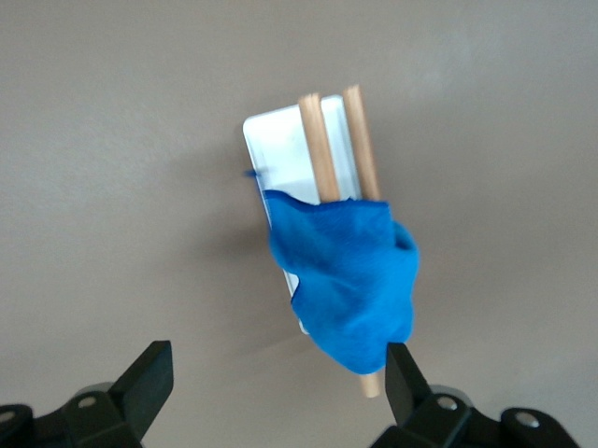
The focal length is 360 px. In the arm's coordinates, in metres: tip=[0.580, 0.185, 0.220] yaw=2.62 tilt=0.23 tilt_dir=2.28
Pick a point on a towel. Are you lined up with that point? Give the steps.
Towel: pixel (353, 259)
Going straight down, the gripper lands at: (246, 253)
Offset right in the picture: about 0.068 m
Offset up in the picture: about 0.023 m
Picture right, in the arm's axes = (cos(yaw), sin(yaw)) = (cos(2.62), sin(2.62)) = (-0.867, 0.498)
Picture up, in the arm's axes = (-sin(yaw), cos(yaw)) = (-0.498, -0.867)
Move = offset right * picture right + offset up * picture up = 0.068 * (-0.867, 0.498) + 0.023 * (-0.498, -0.867) = (-0.070, 0.014) m
New position = tip + move = (0.580, 0.185) + (-0.070, 0.014) = (0.510, 0.199) m
Length of the move = sqrt((-0.070)^2 + 0.014^2) = 0.071 m
Lined up (within 0.02 m)? 0.071 >= 0.02, so no
